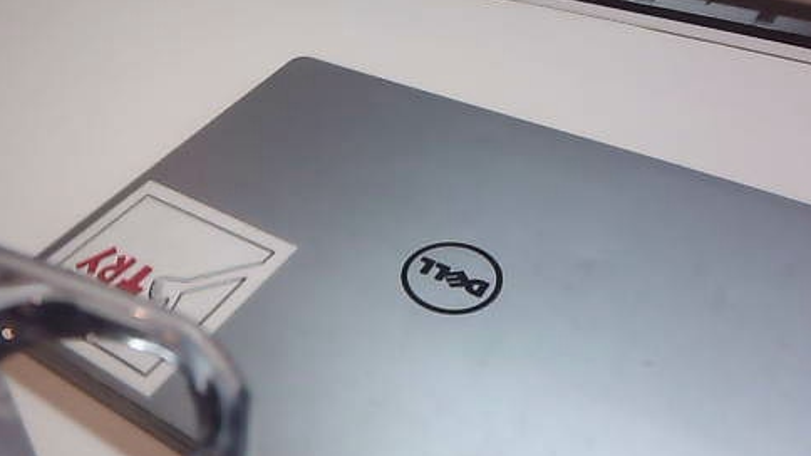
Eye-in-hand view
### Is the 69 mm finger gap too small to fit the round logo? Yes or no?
No

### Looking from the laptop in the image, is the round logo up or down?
Up

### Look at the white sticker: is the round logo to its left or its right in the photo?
Right

